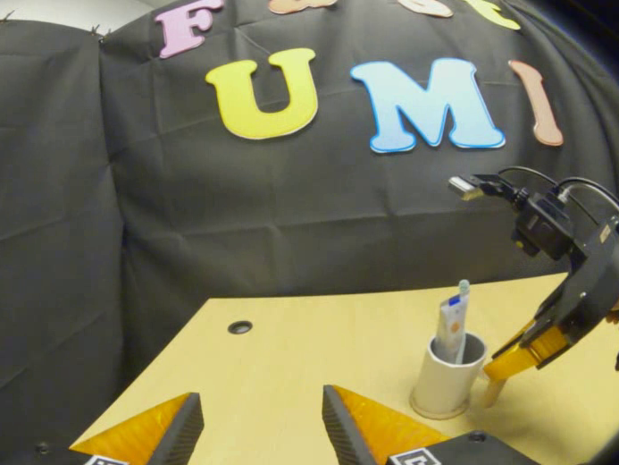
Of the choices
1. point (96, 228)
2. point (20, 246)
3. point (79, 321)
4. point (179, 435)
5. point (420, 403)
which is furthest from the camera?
point (96, 228)

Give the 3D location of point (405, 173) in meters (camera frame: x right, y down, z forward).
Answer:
(0.282, -0.196, 0.789)

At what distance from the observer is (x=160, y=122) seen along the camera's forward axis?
2.849ft

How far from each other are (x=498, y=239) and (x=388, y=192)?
397 mm

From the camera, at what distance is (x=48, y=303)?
53.7 cm

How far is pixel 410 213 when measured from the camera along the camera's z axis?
2.607 ft

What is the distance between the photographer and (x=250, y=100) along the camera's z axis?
824mm

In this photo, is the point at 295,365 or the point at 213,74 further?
the point at 213,74

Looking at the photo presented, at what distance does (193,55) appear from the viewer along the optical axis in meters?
0.83

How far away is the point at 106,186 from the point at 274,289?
0.75 metres

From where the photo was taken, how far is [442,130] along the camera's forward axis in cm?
75.9

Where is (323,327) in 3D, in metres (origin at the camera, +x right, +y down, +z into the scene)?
(0.038, 0.237, 0.605)

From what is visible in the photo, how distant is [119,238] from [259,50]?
3.078ft

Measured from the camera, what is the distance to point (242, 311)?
70.8 centimetres

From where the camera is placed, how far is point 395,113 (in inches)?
30.58

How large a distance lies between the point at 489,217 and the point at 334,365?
2.199 feet

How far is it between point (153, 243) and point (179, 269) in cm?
14.9

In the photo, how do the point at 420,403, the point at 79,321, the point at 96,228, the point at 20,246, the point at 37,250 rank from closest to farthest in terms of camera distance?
the point at 420,403 → the point at 20,246 → the point at 37,250 → the point at 79,321 → the point at 96,228

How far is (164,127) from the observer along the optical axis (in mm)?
869

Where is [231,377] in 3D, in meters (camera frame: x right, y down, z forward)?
(-0.131, 0.296, 0.438)

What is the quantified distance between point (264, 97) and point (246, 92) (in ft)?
0.22

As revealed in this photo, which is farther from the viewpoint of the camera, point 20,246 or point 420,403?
point 20,246

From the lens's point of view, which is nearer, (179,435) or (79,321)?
(179,435)
